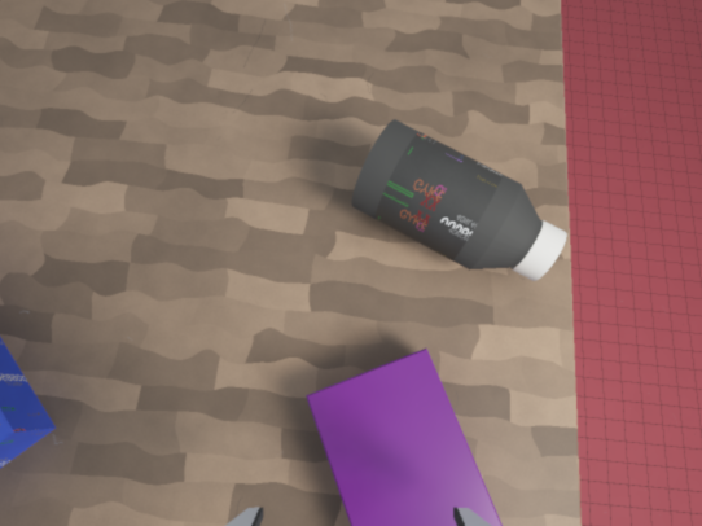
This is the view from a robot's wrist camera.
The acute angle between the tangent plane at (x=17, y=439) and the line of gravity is 0°.
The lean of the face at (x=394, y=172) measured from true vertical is 62°.
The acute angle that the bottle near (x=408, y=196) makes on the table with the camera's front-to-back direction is 64°.
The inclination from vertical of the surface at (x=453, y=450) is 90°.
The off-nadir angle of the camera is 19°.
